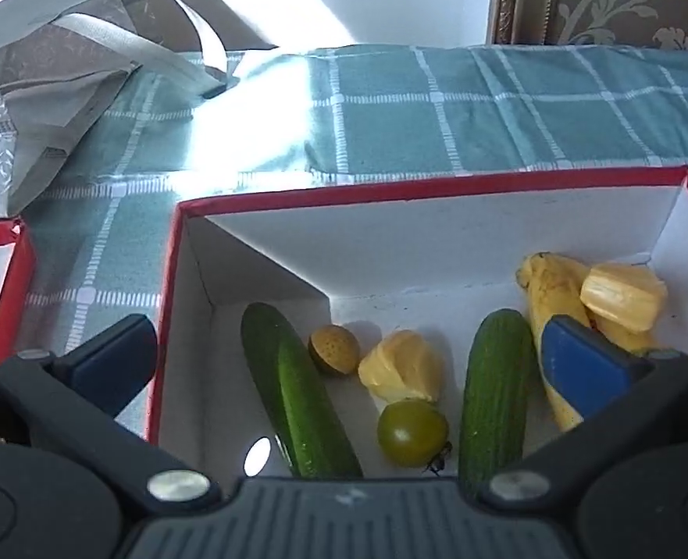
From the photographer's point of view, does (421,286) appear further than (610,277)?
Yes

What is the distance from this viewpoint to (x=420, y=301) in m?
0.36

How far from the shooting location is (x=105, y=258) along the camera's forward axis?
0.39 meters

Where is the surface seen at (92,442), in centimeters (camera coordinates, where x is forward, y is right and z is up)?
(7.2, -3.4, -2.3)

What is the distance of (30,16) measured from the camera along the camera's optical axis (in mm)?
430

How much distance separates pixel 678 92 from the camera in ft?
1.67

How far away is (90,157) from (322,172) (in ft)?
0.66

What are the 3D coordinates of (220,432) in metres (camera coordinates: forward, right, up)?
(0.311, -0.067, -0.086)

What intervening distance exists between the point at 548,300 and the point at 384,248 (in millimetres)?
99

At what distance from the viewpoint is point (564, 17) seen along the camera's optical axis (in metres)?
0.61

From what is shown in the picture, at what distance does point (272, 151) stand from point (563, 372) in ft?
1.21

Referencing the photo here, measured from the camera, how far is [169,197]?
0.42 metres

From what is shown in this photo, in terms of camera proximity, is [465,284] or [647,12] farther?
[647,12]

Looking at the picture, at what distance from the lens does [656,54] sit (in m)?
0.56

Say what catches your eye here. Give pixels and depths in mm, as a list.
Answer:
- banana (549, 300): 309 mm
- small brown fruit (334, 348): 319 mm
- green tomato (412, 432): 282 mm

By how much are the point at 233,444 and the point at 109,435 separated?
24.3 centimetres

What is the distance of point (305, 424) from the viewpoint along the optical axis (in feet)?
0.92
